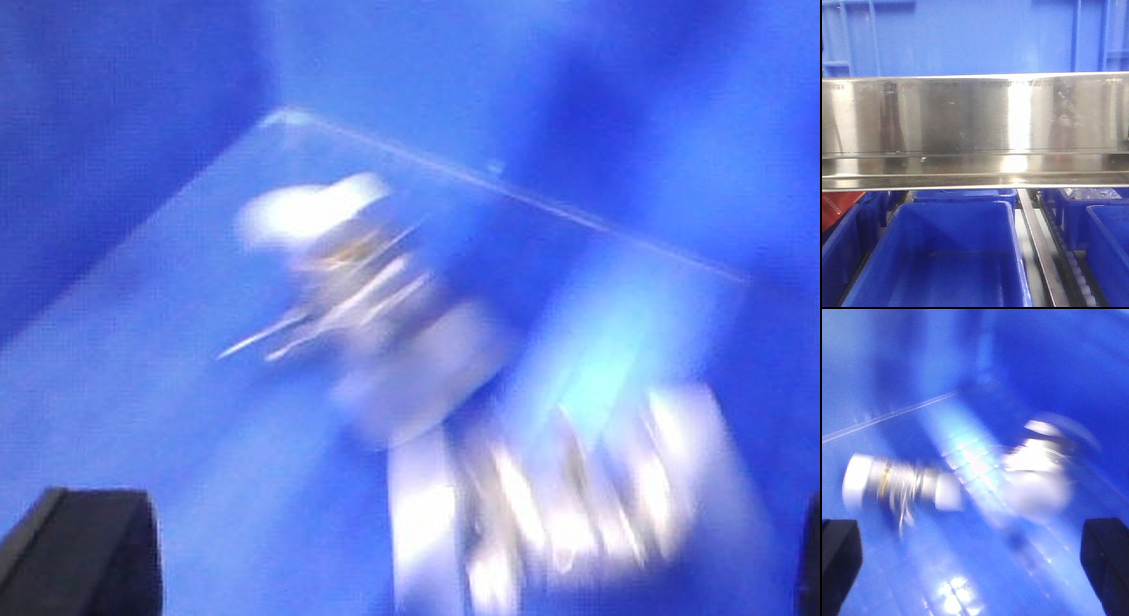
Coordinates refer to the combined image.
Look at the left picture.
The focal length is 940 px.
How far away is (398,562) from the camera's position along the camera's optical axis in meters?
0.30

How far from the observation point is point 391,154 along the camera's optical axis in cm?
43.6

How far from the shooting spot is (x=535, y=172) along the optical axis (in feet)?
1.35

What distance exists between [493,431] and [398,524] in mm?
51

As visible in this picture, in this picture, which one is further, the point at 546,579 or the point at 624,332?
the point at 624,332

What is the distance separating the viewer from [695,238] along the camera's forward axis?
0.39 meters

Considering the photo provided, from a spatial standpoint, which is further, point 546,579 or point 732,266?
point 732,266

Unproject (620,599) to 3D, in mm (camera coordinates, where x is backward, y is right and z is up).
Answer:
(-301, 68, -95)

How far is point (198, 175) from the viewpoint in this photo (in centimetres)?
42.3

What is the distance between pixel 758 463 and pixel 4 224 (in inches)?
11.05

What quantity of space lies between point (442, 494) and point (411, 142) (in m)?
0.18

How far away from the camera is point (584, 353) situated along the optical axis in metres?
0.37

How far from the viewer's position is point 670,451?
328mm

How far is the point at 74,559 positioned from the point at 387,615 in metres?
0.21

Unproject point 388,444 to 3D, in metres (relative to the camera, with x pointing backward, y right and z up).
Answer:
(-0.332, -0.007, -0.048)

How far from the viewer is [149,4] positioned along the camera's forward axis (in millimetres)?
357
